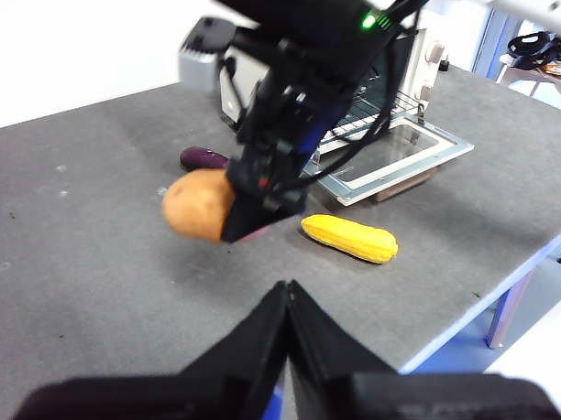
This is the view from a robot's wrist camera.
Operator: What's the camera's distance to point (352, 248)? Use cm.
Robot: 54.7 cm
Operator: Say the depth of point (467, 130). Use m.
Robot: 0.834 m
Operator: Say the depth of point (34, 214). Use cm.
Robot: 61.2 cm
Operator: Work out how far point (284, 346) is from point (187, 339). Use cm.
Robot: 39.1 cm
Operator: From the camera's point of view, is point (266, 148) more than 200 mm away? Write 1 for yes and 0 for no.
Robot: 1
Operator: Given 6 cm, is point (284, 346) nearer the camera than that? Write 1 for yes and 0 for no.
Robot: 0
